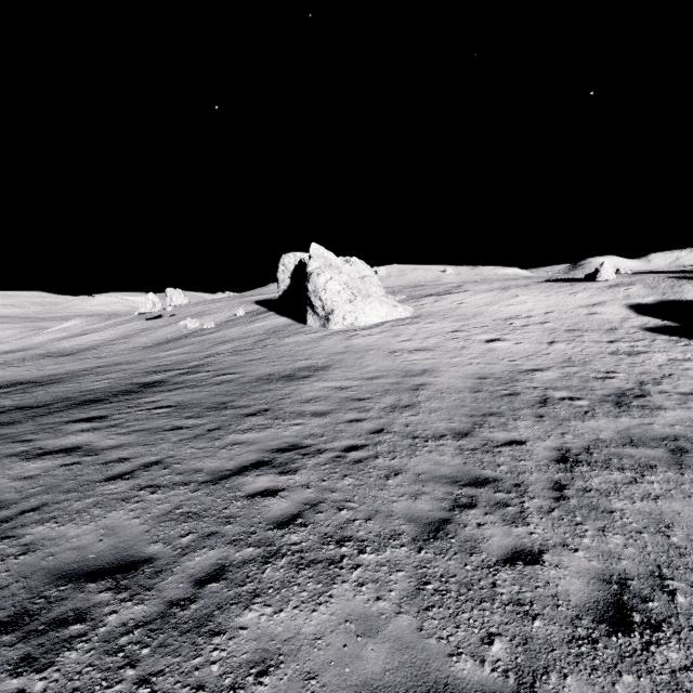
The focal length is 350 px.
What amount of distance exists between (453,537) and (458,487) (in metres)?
1.47

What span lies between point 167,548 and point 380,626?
3111 millimetres

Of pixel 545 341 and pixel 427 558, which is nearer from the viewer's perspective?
pixel 427 558

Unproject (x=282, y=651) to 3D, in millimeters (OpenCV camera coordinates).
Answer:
(-609, 2880, 3273)

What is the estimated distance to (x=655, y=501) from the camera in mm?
5750

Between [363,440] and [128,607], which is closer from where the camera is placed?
[128,607]

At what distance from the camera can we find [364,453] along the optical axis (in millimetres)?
7758

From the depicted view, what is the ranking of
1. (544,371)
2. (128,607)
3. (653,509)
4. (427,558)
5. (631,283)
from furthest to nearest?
(631,283) > (544,371) > (653,509) > (427,558) > (128,607)

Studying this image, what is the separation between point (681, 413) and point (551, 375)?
436 cm

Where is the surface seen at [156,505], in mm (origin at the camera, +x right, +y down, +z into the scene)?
(-3256, 2718, 5938)

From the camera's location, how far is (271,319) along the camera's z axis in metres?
38.6

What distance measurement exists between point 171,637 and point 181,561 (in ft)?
3.87

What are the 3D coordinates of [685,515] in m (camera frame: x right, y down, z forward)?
(5.25, 2.62, 5.36)

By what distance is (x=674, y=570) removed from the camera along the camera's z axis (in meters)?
4.27

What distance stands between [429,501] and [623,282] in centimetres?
3458

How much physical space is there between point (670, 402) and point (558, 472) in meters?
7.34

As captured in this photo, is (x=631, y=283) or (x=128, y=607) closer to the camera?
(x=128, y=607)

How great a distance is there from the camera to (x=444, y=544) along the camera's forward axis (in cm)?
477

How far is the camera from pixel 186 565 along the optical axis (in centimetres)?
444

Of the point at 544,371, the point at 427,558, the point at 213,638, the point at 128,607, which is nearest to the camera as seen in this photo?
the point at 213,638

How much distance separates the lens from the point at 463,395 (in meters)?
11.9

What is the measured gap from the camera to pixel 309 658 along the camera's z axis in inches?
126

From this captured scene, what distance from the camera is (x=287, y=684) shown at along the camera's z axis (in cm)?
298
